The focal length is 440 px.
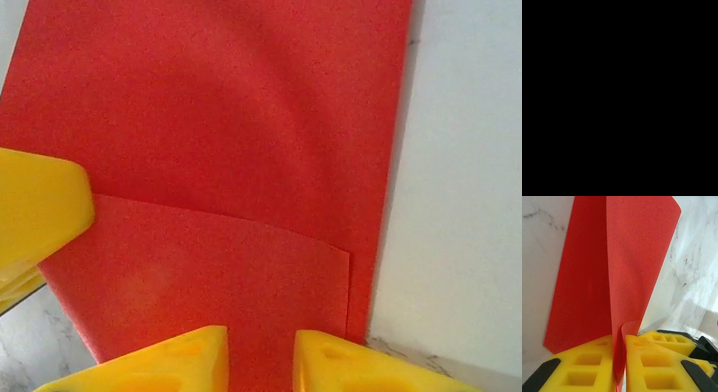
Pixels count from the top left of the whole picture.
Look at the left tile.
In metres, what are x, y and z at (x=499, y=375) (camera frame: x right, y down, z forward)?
(0.038, 0.029, 0.072)

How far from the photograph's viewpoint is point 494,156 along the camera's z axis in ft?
0.222

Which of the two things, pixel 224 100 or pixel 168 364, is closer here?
pixel 168 364

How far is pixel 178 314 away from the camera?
10.6 cm

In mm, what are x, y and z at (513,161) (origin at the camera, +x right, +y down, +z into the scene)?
(38, -5, 66)

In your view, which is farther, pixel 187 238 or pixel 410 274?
pixel 187 238

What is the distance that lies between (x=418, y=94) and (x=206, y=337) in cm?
5.8

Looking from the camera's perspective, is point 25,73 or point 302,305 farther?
point 25,73

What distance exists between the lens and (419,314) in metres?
0.079

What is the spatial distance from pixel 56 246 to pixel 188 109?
0.042 meters

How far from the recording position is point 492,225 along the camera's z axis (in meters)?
0.069

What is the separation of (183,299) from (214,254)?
1.4cm

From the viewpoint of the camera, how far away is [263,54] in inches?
3.54

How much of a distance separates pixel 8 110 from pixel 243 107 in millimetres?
89

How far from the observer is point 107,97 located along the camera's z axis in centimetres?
11.9

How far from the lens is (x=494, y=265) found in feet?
0.229

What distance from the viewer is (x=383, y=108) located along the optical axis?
7.7cm
